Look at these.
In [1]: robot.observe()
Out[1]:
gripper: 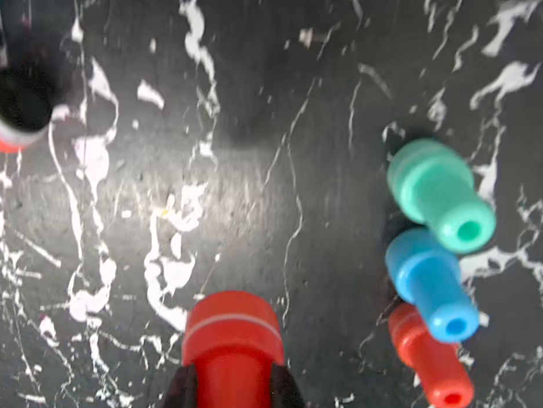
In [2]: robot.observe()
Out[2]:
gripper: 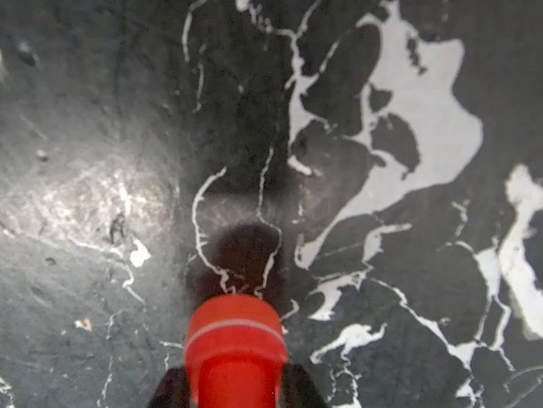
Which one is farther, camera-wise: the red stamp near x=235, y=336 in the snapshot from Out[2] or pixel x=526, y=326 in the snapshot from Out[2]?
pixel x=526, y=326 in the snapshot from Out[2]

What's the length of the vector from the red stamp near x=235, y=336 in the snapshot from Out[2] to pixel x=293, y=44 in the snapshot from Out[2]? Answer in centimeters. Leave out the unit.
6.1

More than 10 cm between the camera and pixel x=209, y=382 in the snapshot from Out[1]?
no

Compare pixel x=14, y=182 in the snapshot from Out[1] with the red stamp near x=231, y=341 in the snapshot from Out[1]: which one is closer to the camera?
red stamp near x=231, y=341 in the snapshot from Out[1]

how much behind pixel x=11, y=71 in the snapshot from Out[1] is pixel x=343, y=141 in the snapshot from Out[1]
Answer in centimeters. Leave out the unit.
3.2

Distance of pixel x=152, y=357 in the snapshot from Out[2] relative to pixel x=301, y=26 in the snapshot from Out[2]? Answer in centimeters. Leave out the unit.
9.6

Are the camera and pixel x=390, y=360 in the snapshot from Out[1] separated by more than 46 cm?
no

